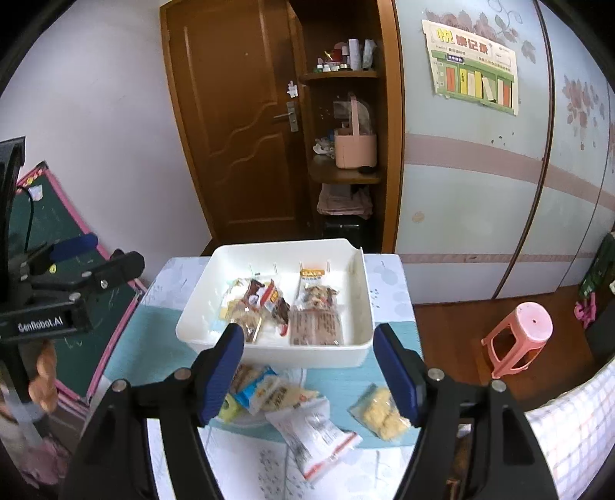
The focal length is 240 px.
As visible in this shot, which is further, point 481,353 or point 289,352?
point 481,353

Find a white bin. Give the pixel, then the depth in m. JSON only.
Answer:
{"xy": [346, 356], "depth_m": 0.314}

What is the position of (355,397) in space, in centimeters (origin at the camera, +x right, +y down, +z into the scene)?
(7.1, 20.2, 31.0)

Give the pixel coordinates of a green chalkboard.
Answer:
[62,217]

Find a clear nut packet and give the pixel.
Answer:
(317,314)

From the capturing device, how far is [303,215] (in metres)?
1.647

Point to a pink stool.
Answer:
(519, 339)

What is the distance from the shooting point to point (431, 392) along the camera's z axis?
6.7 centimetres

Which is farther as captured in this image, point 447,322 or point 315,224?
point 315,224

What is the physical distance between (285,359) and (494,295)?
1.405m

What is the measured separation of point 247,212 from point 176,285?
120.7 centimetres

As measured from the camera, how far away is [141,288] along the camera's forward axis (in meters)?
0.737

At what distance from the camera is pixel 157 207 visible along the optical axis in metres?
1.168

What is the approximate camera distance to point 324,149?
1.142m

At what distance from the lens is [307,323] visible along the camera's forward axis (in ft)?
1.230

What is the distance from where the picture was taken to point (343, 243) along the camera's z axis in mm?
473

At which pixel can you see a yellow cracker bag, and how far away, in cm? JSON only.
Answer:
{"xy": [383, 414], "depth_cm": 26.0}

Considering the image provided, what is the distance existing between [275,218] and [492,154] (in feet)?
4.685

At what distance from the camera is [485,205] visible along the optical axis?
768 millimetres

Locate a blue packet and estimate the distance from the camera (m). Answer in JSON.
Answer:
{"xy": [256, 389], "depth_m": 0.301}

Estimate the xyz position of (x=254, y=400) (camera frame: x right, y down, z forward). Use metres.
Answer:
(-0.077, 0.194, 0.288)

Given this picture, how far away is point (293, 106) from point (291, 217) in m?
0.777

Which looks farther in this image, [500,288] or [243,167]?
[243,167]
